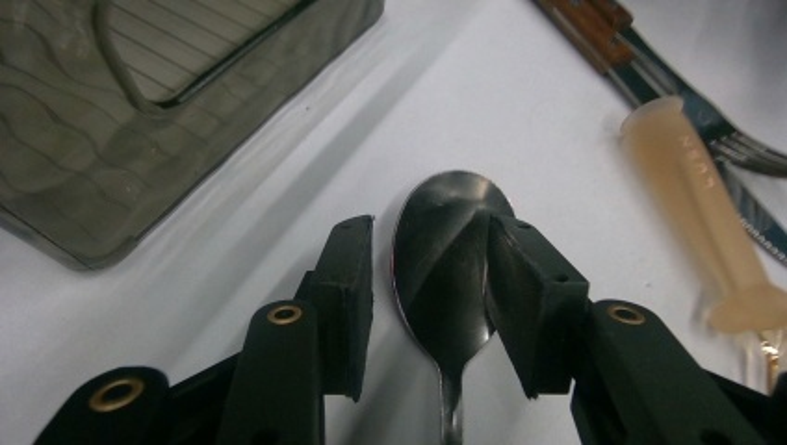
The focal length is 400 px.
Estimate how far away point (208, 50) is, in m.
0.149
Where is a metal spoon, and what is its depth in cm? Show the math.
Pixel: (438, 262)
Endpoints: (397, 298), (485, 313)
Apparent size = √((485 - 397)² + (313 - 298)²) = 89 px
Real size ≈ 2.1 cm
Distance = focal length · real size / apparent size = 400 · 2.1 / 89 = 9.4 cm
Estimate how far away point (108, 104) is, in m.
0.082
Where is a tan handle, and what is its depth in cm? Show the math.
Pixel: (665, 145)
Endpoints: (646, 104), (758, 328)
Apparent size = √((758 - 646)² + (328 - 104)²) = 250 px
Real size ≈ 7.8 cm
Distance = focal length · real size / apparent size = 400 · 7.8 / 250 = 12.5 cm
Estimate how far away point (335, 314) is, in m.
0.071
